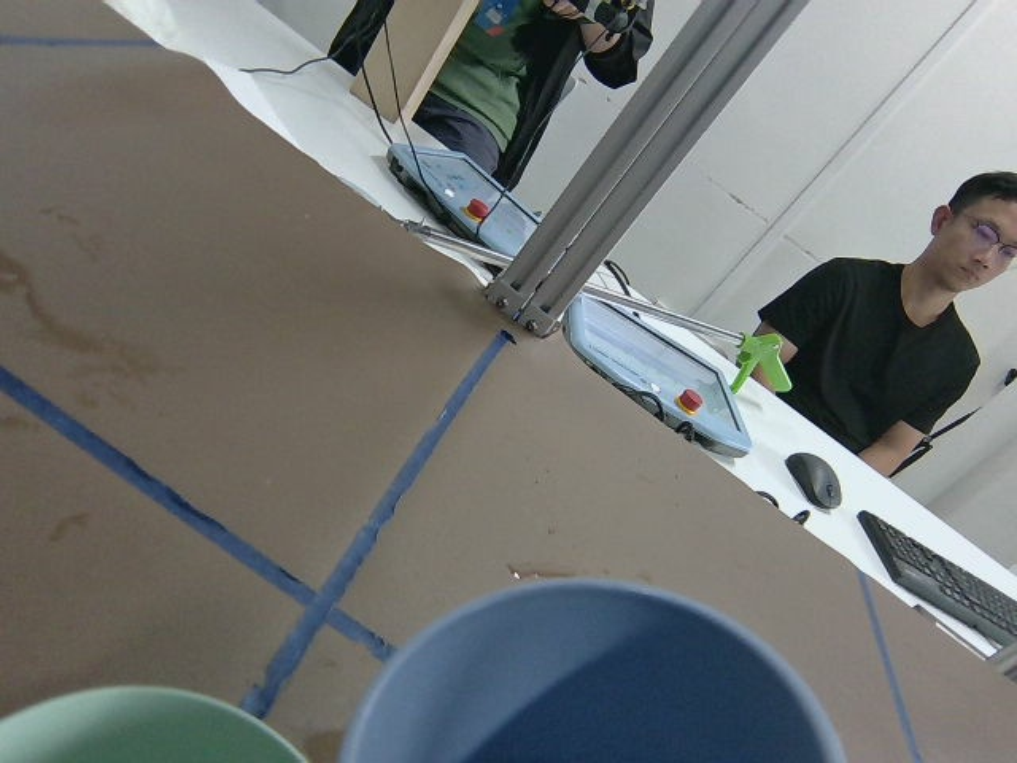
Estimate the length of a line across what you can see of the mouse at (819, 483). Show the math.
Physical size: about 9.2 cm
Opposite edges: (799, 453), (835, 507)
Size in the image = sqrt((835 - 799)^2 + (507 - 453)^2) = 65 px
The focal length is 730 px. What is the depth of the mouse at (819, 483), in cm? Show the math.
Distance from the camera = focal length * physical size / size in the image = 730 * 9.2 / 65 = 103.3 cm
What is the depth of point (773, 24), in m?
0.52
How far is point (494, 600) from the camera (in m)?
0.21
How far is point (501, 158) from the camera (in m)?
1.55
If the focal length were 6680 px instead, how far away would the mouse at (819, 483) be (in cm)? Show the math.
Distance from the camera = focal length * physical size / size in the image = 6680 * 9.2 / 65 = 945.5 cm
